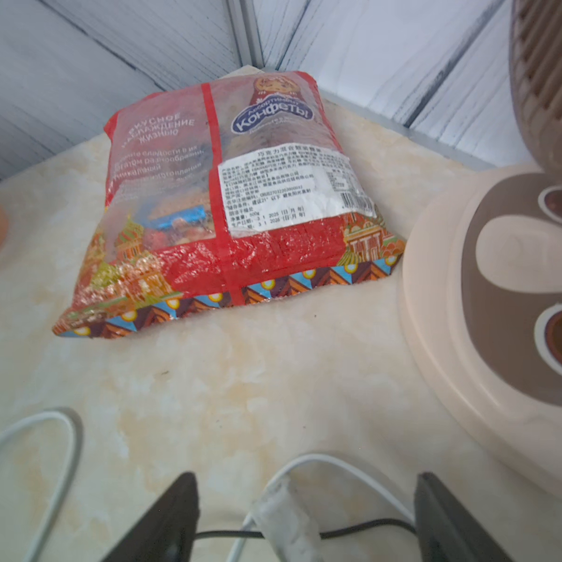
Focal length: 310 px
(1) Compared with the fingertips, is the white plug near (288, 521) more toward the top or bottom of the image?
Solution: Bottom
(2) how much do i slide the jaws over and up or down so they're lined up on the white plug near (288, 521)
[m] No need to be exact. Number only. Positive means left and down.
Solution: (0.01, 0.06)
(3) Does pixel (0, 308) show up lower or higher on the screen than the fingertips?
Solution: Higher
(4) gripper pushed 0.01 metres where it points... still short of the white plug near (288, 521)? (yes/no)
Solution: Yes
